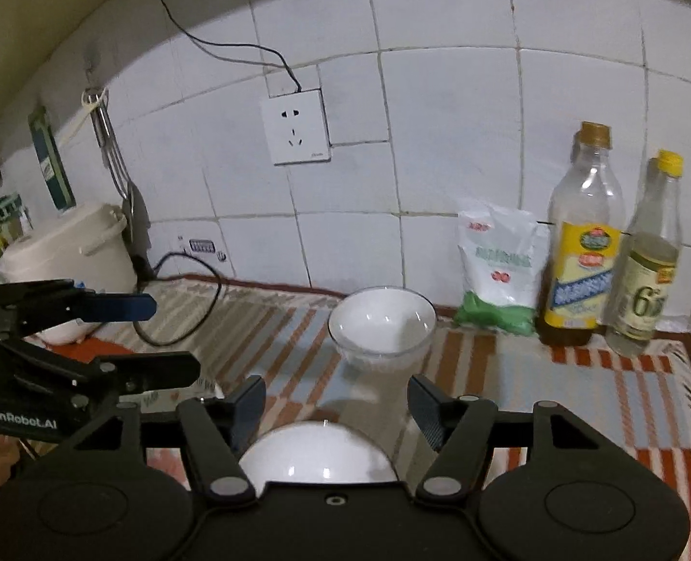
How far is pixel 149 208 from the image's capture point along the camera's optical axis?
0.615 m

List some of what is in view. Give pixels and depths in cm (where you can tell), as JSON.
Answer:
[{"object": "white black-rimmed plate", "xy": [318, 452], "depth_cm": 24.1}, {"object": "rice cooker", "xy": [67, 264], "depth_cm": 48.1}, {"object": "white-green bag", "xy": [496, 270], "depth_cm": 40.4}, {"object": "black cable", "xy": [220, 282]}, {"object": "patterned plate", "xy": [205, 391]}]

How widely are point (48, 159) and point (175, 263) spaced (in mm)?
468

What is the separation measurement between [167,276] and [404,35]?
639 millimetres

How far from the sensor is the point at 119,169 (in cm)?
58.1

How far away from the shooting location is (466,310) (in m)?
0.432

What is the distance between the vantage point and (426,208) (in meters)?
0.433

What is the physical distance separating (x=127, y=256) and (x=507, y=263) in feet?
2.190

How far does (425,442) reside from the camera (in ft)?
1.025

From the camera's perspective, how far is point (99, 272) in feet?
1.792

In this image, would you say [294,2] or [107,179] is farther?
[107,179]

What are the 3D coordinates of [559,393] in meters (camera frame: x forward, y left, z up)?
(0.326, -0.233, -0.119)

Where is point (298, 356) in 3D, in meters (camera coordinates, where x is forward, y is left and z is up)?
(0.441, 0.059, -0.095)

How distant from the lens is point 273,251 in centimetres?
56.2

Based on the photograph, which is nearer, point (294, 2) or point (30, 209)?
point (294, 2)

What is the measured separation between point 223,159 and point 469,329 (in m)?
0.424

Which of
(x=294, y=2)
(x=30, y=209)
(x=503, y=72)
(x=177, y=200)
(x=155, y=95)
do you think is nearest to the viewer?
(x=503, y=72)

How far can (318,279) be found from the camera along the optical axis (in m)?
0.560
